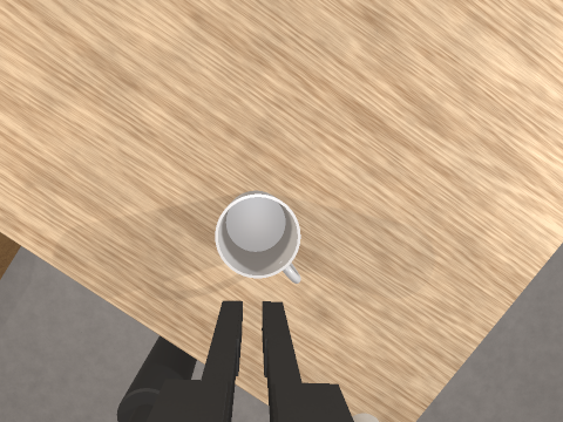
Camera-wise, pixel (89, 274) or pixel (544, 272), which is closer? Answer in JSON.
=> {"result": "pixel (89, 274)"}
depth of the mug near (258, 236)
Give it in centimetres. Answer in JSON.
=> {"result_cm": 40.9}
Give me the range from the camera to pixel (377, 172). Give it in centimetres. Answer in JSON.
=> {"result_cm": 42.3}
What depth does the camera see pixel (312, 301) at, in centimetres? Answer in JSON.
=> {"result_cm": 43.2}
